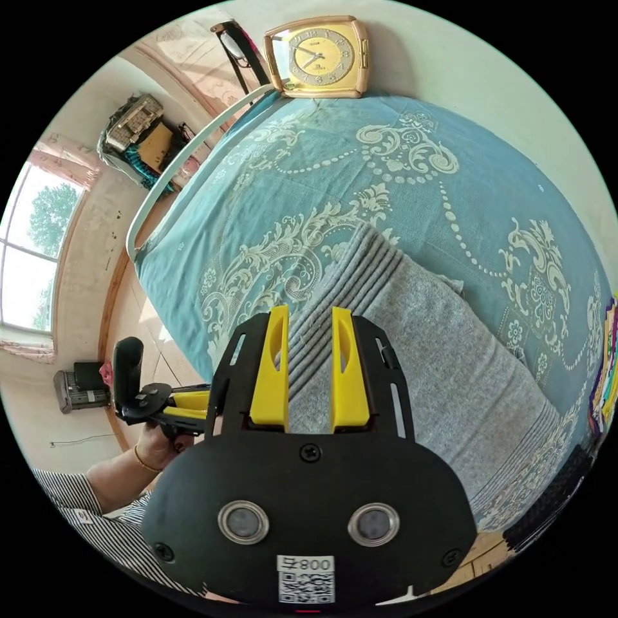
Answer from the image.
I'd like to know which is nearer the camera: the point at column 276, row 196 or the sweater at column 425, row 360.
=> The sweater at column 425, row 360.
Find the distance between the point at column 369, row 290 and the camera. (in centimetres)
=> 20.2 centimetres.
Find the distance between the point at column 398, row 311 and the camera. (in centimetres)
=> 20.1 centimetres.
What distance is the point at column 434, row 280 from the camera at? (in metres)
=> 0.188 metres.
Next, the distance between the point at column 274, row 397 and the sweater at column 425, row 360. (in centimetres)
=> 19.7 centimetres.
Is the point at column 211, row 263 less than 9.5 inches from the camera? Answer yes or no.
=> No.
